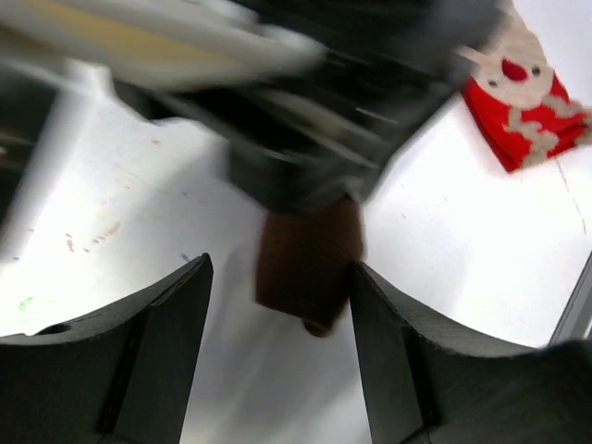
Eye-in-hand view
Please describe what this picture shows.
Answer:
The picture shows a close view of a white surface with dark gripper fingers at the lower edge, a blurred brown object between them, a large blurred dark and pale object above, and a patterned red fabric item at the upper right.
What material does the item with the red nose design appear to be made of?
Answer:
It appears to be made of a soft knitted fabric.
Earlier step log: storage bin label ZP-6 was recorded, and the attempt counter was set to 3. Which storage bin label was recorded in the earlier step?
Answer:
The recorded storage bin label was ZP-6.
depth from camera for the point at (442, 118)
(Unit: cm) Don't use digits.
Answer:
Twenty-three centimetres.
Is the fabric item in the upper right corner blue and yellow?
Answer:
No, it is red and beige.
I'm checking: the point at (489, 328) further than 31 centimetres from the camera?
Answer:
No.
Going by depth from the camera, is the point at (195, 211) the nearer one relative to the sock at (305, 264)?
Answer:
No.
